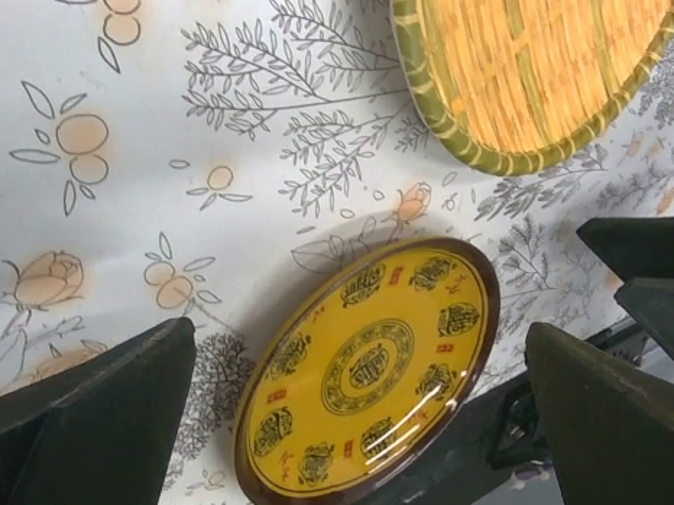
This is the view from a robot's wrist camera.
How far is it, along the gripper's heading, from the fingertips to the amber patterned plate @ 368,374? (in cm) 5.2 cm.
